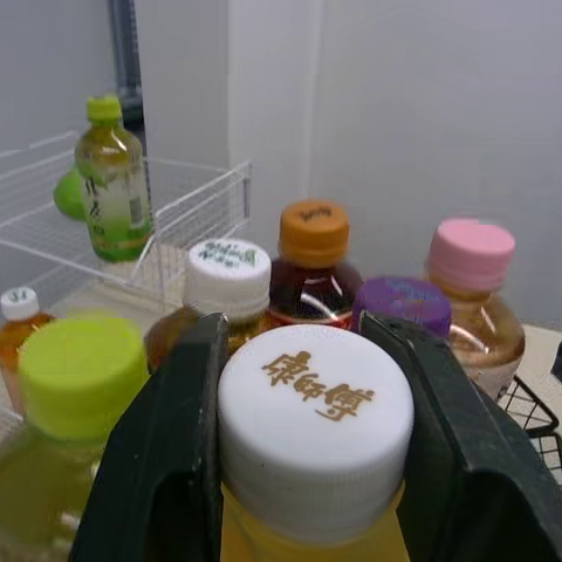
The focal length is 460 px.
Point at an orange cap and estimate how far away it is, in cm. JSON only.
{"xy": [315, 227], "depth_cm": 19.8}
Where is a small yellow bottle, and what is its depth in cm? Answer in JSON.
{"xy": [315, 403], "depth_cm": 7.0}
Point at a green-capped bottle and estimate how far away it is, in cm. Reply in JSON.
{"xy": [107, 152], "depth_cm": 41.9}
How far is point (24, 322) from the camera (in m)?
0.40
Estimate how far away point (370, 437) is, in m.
0.07
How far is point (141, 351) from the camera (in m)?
0.12
